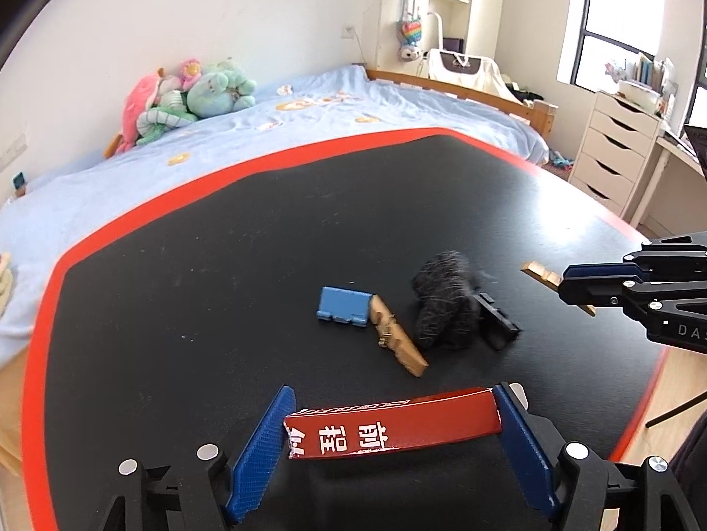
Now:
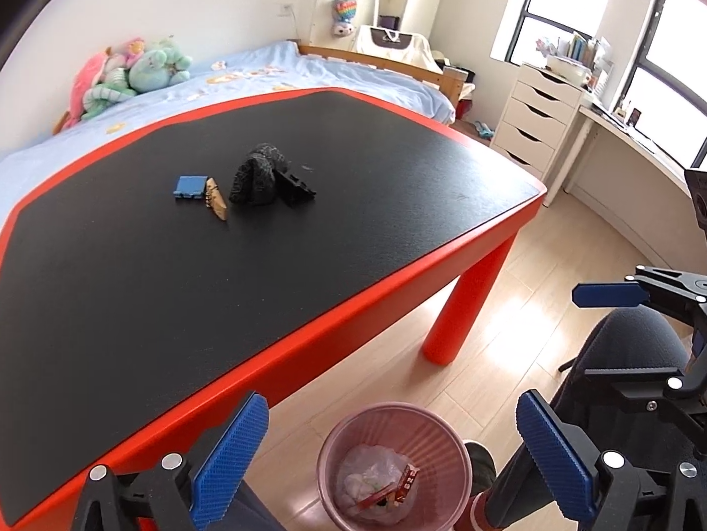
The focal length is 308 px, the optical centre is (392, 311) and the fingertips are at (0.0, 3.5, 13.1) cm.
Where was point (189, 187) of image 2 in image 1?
[342, 308]
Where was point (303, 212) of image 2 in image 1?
[516, 361]
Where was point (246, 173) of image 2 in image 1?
[449, 313]
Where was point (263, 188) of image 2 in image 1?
[469, 332]
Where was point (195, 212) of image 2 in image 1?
[360, 350]
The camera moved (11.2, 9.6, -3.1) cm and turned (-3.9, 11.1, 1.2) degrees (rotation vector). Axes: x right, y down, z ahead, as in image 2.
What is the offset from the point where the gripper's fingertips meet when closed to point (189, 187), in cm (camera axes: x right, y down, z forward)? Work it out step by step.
Match in image 1: (342, 308)
Lens distortion: too large to triangulate
Depth: about 21.3 cm
Right of the camera: about -18.0 cm
Down from the camera: about -10.9 cm
From the fingertips = (right, down, depth) - fingertips = (-18.0, -10.9, 21.3) - (0.0, 3.5, 13.1) = (-18.0, -14.4, 8.2) cm
If I closed now, would that point be between the fingertips? no
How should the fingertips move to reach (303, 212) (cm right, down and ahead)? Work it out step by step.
Match in image 1: (516, 361)
Lens distortion: too large to triangulate
Depth: about 22.7 cm
Right of the camera: about -7.0 cm
Down from the camera: about -7.8 cm
From the fingertips = (right, down, depth) - fingertips = (-7.0, -7.8, 22.7) - (0.0, 3.5, 13.1) = (-7.0, -11.3, 9.6) cm
If I closed now, would that point be between the fingertips? no
